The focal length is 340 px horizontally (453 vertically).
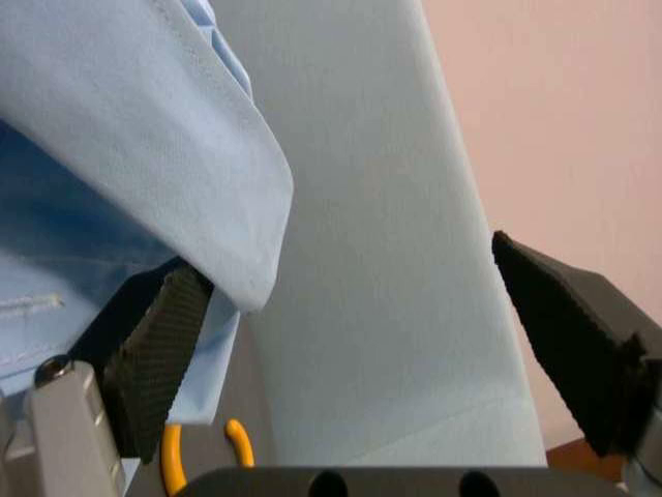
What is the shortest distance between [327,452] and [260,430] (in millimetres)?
98

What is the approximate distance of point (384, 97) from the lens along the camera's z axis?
461 millimetres

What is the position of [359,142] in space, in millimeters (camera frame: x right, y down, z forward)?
(44, -111, 460)

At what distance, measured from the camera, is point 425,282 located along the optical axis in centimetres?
45.4

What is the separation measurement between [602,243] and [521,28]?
0.288 metres

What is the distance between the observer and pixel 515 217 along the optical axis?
0.542 metres

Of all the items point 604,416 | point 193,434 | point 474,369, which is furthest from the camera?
point 474,369

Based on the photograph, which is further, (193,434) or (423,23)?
(423,23)

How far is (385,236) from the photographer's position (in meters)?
0.457

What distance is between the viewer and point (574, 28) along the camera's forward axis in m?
0.529

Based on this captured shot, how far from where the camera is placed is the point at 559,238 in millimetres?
532

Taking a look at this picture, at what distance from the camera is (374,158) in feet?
1.507

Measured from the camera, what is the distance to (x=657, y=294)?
51.2 centimetres

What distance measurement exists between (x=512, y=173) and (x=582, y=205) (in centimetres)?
11.3

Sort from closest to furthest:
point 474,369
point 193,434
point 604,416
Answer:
point 604,416 < point 193,434 < point 474,369

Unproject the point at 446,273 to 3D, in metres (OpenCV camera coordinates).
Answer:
(0.160, 0.024, 0.453)

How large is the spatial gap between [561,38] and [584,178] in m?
0.172

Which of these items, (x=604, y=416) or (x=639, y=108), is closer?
(x=604, y=416)

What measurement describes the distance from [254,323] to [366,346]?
0.155 meters

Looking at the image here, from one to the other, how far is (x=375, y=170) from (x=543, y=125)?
11.81 inches

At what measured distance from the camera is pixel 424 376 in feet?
1.472

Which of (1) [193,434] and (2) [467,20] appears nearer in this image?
(1) [193,434]

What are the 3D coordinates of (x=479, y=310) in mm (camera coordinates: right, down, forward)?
(205, 60, 451)
